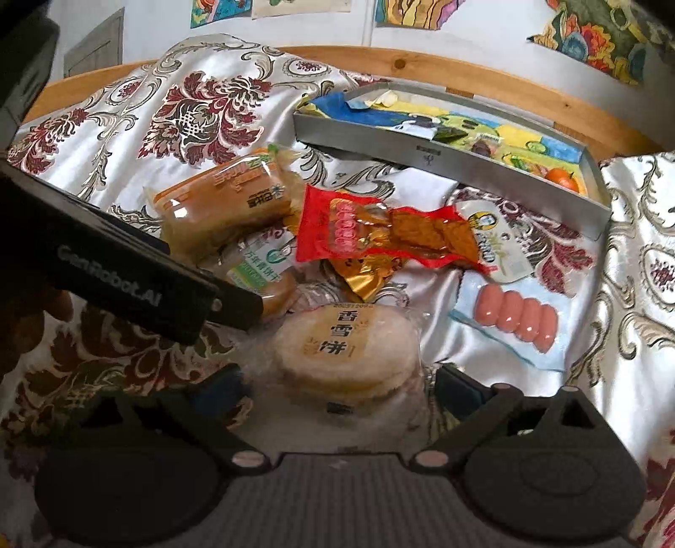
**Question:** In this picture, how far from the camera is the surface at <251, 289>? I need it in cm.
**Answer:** Roughly 18.7 centimeters from the viewpoint.

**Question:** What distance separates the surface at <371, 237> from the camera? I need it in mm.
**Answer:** That's 207 millimeters.

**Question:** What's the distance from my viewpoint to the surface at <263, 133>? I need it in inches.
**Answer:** Roughly 11.9 inches.

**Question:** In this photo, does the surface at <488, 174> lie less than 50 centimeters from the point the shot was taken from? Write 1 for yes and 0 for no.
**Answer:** 1

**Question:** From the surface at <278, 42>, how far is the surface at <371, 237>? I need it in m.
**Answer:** Straight line: 0.634 meters.

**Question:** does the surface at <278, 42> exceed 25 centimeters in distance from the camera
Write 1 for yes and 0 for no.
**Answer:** 1

